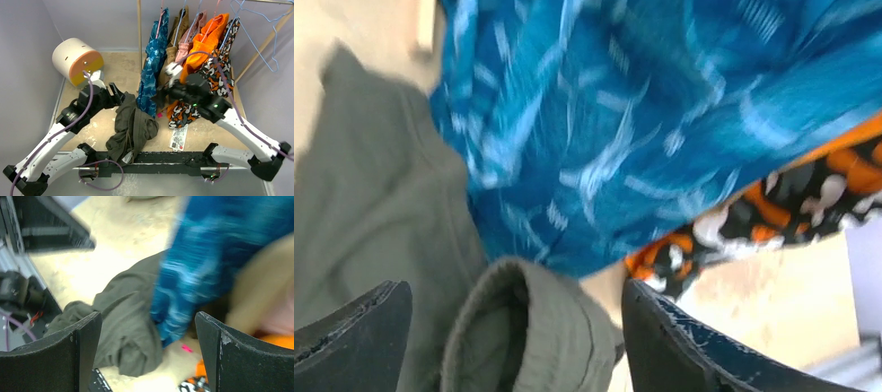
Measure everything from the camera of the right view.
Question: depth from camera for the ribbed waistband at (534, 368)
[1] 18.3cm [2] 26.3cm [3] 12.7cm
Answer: [2] 26.3cm

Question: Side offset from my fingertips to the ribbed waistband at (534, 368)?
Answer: right: 0.5cm

